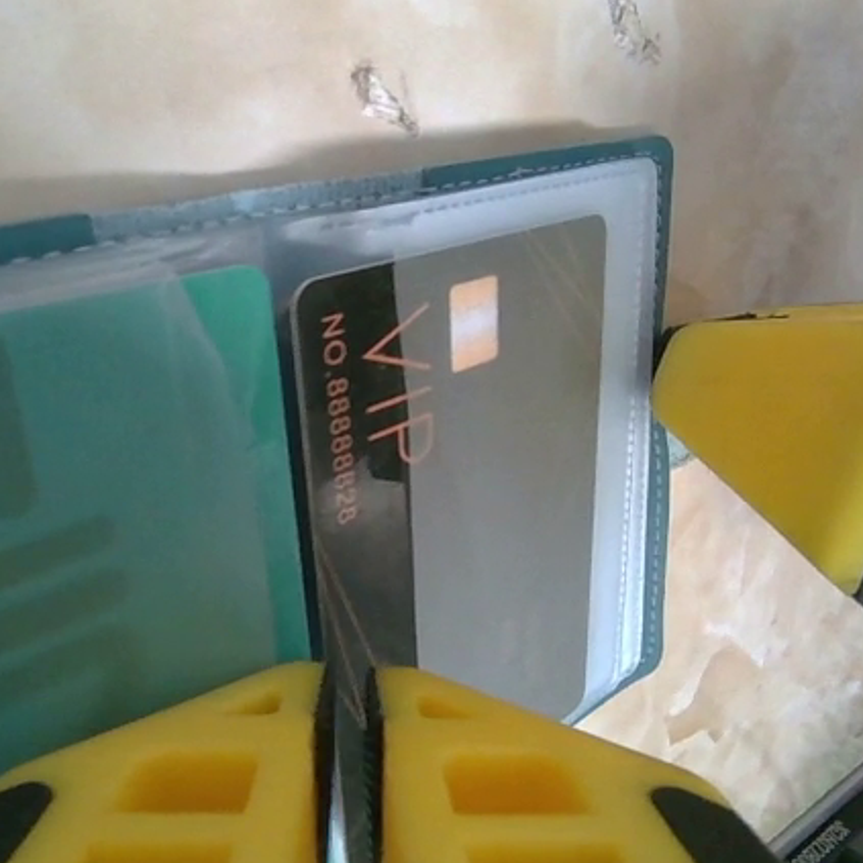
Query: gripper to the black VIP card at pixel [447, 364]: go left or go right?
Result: I'm going with right.
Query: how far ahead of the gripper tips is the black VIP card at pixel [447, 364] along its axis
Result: Close to 2.5 cm.
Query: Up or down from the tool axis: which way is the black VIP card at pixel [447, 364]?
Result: The gripper should go up.
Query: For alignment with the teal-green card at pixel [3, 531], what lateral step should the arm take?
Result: 3.0 cm left.
